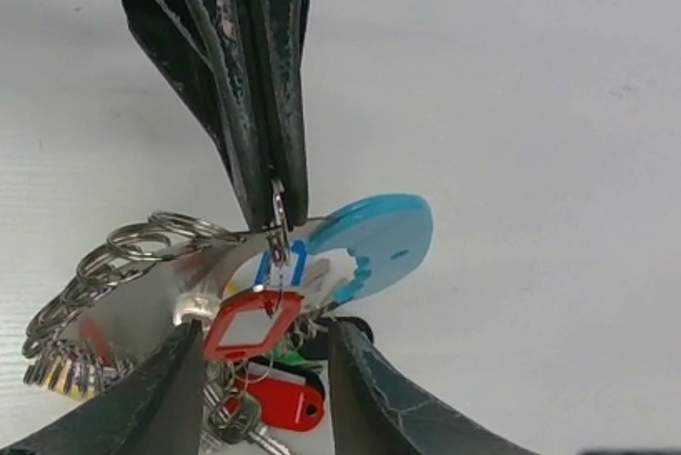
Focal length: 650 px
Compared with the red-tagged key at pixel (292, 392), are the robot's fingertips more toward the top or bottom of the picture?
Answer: top
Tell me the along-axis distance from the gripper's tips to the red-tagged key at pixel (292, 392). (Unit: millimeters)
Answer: 55
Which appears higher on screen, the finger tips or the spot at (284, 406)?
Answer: the finger tips
